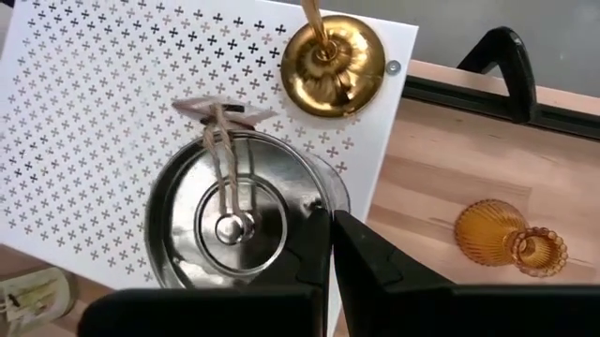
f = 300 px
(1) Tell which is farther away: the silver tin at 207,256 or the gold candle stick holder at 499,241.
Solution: The gold candle stick holder, it's more distant.
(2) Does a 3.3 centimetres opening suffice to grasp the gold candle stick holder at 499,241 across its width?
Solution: No
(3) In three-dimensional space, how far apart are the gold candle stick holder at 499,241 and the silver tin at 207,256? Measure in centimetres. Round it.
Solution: It comes to 27 centimetres.
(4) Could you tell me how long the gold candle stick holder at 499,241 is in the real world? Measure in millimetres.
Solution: I'd put the gold candle stick holder at 499,241 at 103 millimetres.
